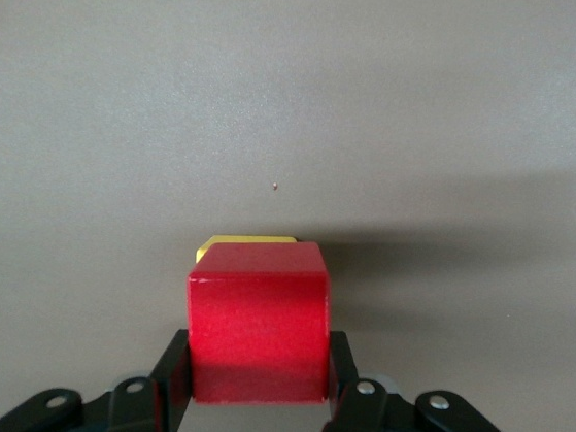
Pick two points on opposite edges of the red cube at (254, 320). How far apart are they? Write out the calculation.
Actual size ≈ 4.9 cm
Opposite edges: (188, 320), (330, 320)
Apparent size = 330 − 188 = 142 px
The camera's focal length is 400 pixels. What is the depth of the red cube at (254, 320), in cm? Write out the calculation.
Distance from the camera = focal length × actual size / apparent size = 400 × 4.9 / 142 = 13.8 cm
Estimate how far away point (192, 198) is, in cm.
23.1
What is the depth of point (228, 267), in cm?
14.2
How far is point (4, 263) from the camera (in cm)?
23.3
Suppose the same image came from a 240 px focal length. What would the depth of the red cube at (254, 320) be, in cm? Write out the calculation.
Distance from the camera = focal length × actual size / apparent size = 240 × 4.9 / 142 = 8.3 cm
